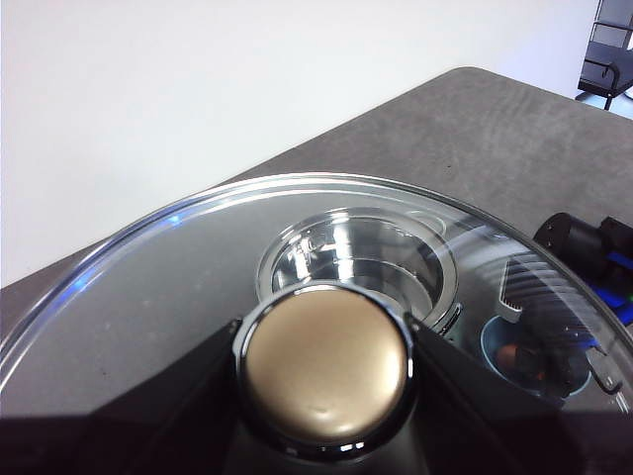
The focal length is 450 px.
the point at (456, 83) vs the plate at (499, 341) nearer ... the plate at (499, 341)
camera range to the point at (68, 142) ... 0.705 meters
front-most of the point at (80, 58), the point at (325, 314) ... the point at (325, 314)
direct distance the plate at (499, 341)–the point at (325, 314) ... 0.100 meters
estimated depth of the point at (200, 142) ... 0.847 meters
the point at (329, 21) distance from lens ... 0.879 meters
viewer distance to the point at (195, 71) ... 0.771 meters
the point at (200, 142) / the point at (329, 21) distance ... 0.346 meters
